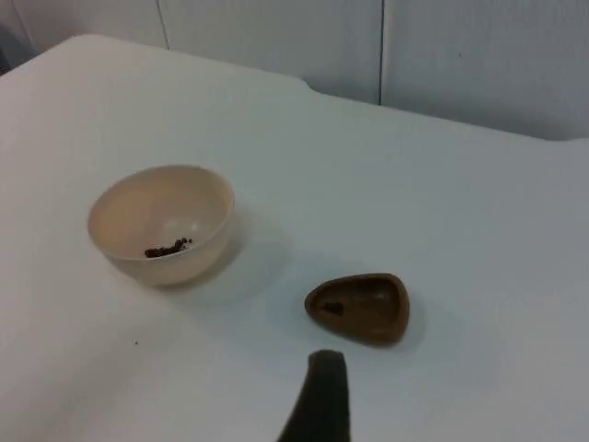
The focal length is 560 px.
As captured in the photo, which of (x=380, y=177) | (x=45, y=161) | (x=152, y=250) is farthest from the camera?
(x=45, y=161)

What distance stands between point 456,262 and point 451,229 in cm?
5.1

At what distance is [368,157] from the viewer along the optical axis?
0.720 meters

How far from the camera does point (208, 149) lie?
29.91 inches

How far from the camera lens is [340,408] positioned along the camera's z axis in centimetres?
9.3

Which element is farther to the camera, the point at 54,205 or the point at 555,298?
the point at 54,205

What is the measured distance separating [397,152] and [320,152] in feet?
0.324

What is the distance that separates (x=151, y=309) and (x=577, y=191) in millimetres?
484

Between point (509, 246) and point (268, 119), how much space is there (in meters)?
0.388

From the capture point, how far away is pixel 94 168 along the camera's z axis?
0.746 meters

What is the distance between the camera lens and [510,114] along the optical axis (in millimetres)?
752

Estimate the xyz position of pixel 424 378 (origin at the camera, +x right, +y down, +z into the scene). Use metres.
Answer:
(0.110, 0.118, 0.474)

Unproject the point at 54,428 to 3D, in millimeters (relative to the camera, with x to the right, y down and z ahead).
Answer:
(-196, 158, 466)

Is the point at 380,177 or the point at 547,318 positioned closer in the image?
the point at 547,318

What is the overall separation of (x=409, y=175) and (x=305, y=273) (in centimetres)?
20.5

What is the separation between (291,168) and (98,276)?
0.883ft

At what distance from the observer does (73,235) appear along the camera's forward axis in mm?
647

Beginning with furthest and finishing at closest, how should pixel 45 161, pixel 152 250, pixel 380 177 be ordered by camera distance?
pixel 45 161, pixel 380 177, pixel 152 250

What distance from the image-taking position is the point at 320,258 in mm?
589

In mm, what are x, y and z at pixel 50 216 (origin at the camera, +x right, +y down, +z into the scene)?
(-291, -24, 676)

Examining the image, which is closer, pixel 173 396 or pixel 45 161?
pixel 173 396

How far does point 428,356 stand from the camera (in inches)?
19.24

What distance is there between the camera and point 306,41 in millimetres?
840
